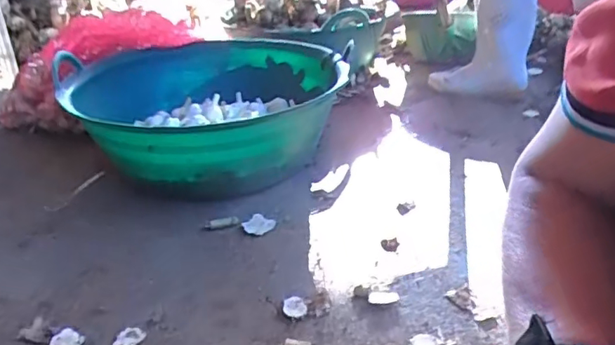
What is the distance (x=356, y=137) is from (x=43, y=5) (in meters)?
1.298

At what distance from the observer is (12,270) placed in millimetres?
781

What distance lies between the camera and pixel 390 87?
4.656ft

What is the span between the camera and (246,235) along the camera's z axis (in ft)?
2.772

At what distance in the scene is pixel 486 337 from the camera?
2.077 ft

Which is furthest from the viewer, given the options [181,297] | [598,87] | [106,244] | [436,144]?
[436,144]

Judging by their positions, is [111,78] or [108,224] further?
[111,78]

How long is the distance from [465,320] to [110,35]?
1083 millimetres

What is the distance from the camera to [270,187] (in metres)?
0.951

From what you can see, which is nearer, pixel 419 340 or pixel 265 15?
pixel 419 340

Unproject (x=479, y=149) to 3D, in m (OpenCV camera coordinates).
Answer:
(0.355, -0.048, 1.098)

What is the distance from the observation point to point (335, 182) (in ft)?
3.222

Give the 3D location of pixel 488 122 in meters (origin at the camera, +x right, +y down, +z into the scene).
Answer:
(0.408, -0.113, 1.200)

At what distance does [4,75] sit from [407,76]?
1113 millimetres

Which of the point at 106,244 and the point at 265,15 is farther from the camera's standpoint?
the point at 265,15

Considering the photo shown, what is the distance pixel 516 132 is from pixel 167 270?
32.41 inches

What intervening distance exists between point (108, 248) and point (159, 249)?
0.085 m

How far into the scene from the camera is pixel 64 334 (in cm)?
65.3

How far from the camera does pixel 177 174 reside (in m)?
0.870

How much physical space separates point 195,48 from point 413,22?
1.920 ft

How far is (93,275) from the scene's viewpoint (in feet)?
2.493

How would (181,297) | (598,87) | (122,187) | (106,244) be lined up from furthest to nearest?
1. (122,187)
2. (106,244)
3. (181,297)
4. (598,87)

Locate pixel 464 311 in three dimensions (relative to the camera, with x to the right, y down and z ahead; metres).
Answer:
(0.199, 0.177, 0.677)
